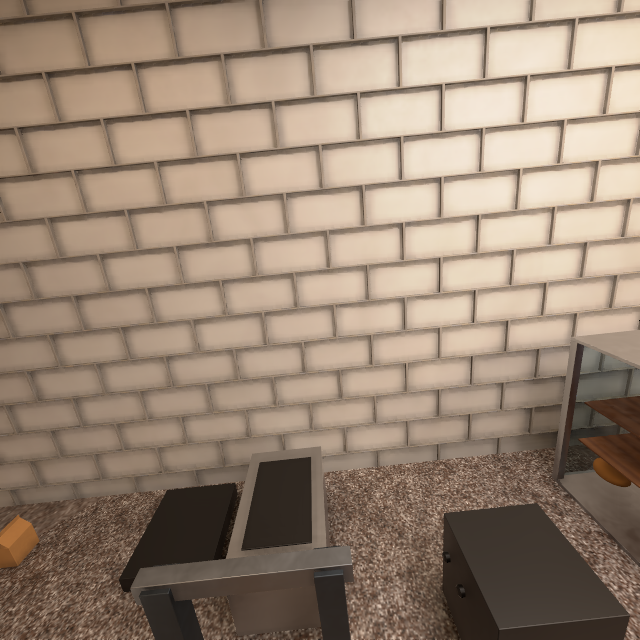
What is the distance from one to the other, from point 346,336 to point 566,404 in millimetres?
865

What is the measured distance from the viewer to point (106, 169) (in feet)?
3.741

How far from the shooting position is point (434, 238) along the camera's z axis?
4.104 feet

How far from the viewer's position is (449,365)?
1414 mm

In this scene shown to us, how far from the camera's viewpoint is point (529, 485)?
125.8 centimetres

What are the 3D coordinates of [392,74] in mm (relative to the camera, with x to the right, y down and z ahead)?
(254, -860, 1086)

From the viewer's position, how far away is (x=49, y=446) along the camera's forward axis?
1462mm

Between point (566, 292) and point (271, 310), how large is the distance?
49.86 inches

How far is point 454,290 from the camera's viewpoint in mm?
1306

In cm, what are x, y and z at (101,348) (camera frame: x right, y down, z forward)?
(-94.1, 12.3, 133.4)

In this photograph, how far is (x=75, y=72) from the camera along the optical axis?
3.456ft

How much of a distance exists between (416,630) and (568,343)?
4.150 ft

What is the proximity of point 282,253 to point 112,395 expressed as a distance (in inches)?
39.57

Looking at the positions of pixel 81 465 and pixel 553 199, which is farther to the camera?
pixel 81 465

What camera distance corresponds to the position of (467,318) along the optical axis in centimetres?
135.2

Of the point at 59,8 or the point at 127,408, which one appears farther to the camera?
the point at 127,408

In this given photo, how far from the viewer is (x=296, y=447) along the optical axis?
1.511 meters

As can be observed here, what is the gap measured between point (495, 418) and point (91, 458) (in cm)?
195.7

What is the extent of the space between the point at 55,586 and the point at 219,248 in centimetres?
131.1

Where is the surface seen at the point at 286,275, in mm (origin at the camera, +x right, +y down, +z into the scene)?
(-138, -183, 1273)

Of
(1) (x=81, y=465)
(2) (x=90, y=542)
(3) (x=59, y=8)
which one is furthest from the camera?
(1) (x=81, y=465)

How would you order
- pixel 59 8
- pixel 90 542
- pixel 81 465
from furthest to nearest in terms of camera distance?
pixel 81 465
pixel 90 542
pixel 59 8

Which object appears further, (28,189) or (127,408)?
(127,408)
